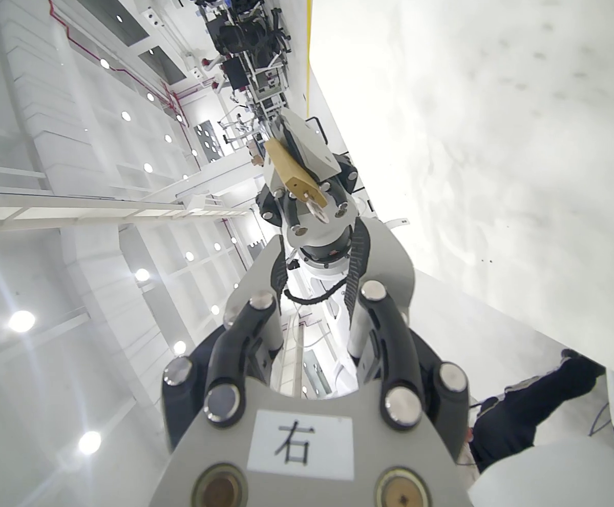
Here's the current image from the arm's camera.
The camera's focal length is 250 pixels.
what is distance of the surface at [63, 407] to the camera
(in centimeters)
232.1
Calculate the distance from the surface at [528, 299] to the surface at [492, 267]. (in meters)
0.053
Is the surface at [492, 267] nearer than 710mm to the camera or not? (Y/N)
Y
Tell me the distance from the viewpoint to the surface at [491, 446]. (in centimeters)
90.3
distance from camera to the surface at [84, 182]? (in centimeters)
307.1
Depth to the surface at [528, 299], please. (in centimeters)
27.2
